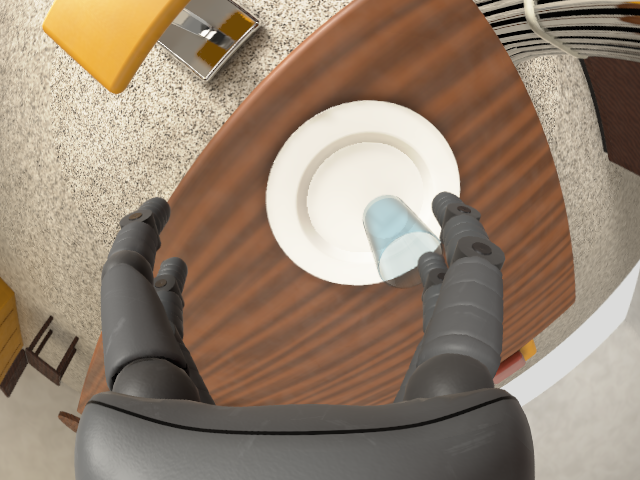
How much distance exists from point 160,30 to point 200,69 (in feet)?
1.963

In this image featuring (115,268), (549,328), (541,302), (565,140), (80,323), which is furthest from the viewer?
(549,328)

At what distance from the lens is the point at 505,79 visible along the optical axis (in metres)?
0.283

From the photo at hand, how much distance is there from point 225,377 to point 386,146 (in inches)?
25.08

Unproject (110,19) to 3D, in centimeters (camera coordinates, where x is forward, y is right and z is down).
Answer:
(28.9, -42.0, -44.2)

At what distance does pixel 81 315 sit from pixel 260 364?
216.5cm

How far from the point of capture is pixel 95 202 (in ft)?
3.710

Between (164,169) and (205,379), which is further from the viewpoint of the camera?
(164,169)

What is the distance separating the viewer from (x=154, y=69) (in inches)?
33.47

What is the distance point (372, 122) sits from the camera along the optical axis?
306mm

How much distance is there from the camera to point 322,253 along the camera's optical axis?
0.401 metres

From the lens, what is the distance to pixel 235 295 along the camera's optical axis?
45.5cm

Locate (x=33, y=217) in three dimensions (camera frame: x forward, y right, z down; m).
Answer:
(1.112, -2.003, -0.157)

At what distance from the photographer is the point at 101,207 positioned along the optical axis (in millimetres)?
1150

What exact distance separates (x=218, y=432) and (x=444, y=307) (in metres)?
0.055

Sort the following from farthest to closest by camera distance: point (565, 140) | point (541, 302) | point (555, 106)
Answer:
point (565, 140)
point (555, 106)
point (541, 302)

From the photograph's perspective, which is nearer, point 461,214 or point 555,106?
point 461,214

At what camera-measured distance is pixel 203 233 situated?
15.29 inches

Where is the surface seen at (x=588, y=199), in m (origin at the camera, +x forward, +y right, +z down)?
(1.293, 2.019, -0.305)

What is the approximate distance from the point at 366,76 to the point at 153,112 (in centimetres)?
110.1

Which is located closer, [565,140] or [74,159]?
[74,159]

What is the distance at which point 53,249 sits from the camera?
1.253 meters

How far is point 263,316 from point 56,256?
6.458 ft
